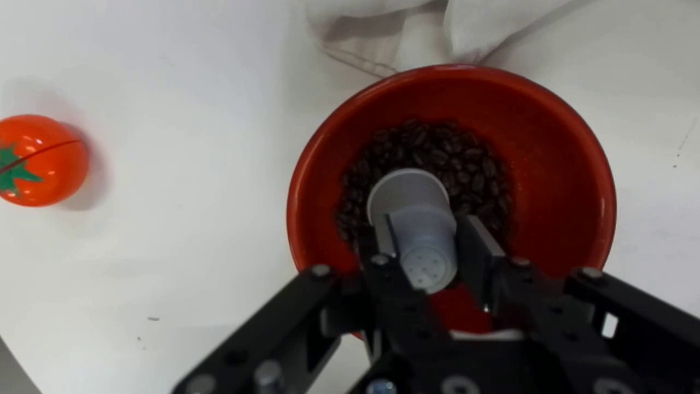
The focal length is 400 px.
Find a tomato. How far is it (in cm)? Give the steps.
Location: (44, 161)
Edge pixels: (45, 116), (45, 206)
Size in pixels = 206 − 116 = 90 px
Actual size ≈ 5.6 cm
Depth = focal length × actual size / size in pixels = 400 × 5.6 / 90 = 24.9 cm
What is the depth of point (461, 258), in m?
0.16
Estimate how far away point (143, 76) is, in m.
0.26
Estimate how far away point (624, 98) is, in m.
0.23
